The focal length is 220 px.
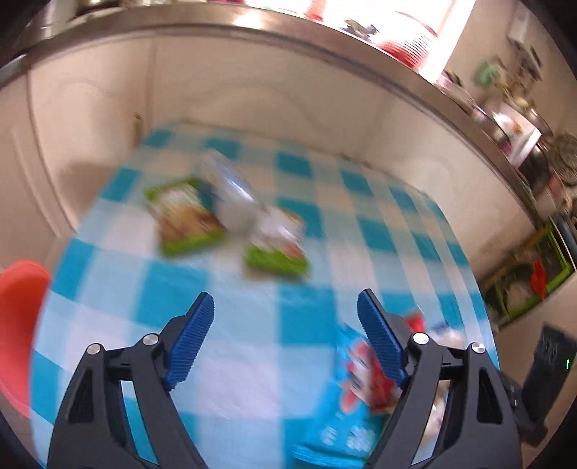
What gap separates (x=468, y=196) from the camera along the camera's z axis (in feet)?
1.518

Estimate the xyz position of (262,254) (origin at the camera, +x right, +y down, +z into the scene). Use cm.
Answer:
(-1.9, 1.5, 18.0)

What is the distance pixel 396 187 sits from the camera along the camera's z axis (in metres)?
0.391

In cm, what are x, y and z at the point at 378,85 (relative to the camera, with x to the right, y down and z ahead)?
(15.7, -25.1, 28.3)

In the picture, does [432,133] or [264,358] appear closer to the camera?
[264,358]

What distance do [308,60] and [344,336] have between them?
1.191ft

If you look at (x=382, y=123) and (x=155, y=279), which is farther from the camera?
(x=382, y=123)

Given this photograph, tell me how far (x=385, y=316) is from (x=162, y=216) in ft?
0.613

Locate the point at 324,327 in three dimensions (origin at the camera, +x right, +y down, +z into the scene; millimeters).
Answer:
(32, 74, 168)

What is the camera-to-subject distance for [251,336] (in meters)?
0.146

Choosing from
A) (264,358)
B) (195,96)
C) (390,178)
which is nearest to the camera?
(264,358)

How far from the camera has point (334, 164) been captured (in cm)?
35.6

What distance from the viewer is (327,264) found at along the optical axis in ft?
0.695

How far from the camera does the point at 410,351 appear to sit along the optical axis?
64 mm

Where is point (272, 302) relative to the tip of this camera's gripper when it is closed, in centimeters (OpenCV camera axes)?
(-1.0, 1.8, 3.8)

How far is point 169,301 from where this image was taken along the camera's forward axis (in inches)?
5.53

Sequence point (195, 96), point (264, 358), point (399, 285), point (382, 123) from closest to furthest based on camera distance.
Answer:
point (264, 358)
point (399, 285)
point (195, 96)
point (382, 123)

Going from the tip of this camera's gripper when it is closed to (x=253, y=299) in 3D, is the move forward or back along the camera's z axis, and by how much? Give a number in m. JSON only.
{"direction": "forward", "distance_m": 0.035}

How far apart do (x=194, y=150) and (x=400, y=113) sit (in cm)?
35.4

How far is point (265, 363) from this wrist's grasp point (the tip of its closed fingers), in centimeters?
5.6

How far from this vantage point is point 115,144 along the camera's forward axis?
1.109 ft

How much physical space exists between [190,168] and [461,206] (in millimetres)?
679

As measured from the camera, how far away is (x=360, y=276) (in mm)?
215

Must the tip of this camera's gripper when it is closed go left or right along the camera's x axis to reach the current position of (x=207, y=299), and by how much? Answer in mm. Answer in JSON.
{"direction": "left", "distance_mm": 37}

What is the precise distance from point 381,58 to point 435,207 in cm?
33.4

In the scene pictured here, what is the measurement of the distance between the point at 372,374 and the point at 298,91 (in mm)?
381
